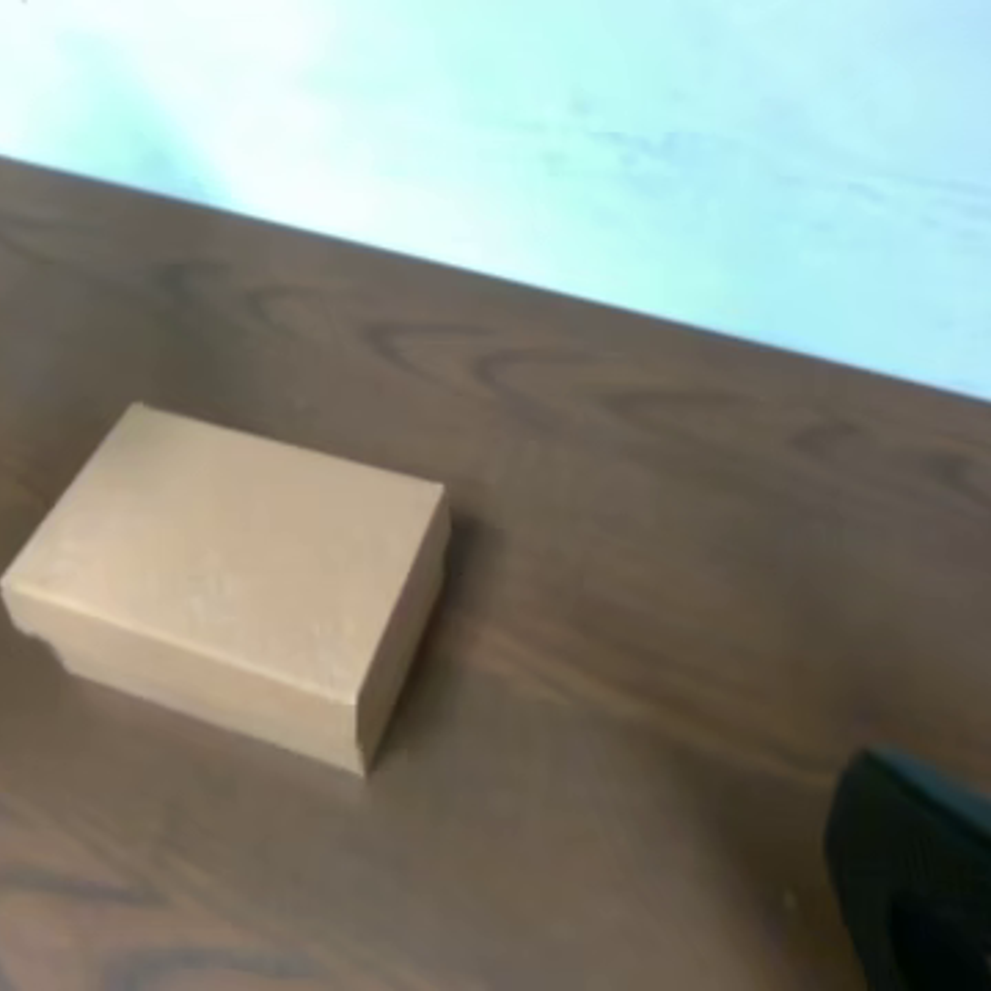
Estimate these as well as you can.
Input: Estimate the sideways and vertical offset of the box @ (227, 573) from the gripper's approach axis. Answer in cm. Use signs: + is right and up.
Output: (-9.0, -15.5)
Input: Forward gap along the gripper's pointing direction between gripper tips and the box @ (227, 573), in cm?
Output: 32.3
